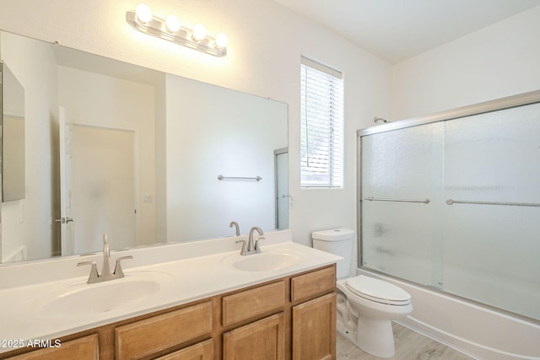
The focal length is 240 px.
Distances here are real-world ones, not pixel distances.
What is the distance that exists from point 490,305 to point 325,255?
4.39ft

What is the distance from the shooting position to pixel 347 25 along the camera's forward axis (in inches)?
86.0

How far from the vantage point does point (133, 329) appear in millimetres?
846

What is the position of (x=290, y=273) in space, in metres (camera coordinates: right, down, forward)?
(0.11, 0.50, 1.27)

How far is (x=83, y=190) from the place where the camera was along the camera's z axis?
48.0 inches

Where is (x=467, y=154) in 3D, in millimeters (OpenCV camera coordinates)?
(1624, -209, 1970)

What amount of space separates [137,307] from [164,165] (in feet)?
2.64

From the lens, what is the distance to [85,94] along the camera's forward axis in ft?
3.96

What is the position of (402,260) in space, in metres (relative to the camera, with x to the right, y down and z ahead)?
(1.28, 0.77, 2.31)

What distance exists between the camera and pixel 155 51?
1.38 m

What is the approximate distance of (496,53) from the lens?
215 cm

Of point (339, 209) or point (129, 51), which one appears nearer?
point (129, 51)

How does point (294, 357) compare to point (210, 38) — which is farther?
point (210, 38)

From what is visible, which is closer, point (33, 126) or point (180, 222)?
point (33, 126)

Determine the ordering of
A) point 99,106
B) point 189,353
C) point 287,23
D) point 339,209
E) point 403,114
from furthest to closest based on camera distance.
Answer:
point 403,114 > point 339,209 > point 287,23 > point 99,106 > point 189,353

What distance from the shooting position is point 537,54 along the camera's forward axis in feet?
6.37

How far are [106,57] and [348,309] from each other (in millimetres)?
2381

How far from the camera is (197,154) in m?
1.54

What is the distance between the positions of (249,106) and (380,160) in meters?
1.51

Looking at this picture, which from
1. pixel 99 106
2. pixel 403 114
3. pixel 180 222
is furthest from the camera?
pixel 403 114

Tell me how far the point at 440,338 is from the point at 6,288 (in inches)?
107

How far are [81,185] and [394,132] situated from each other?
99.2 inches

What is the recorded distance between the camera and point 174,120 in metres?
1.46
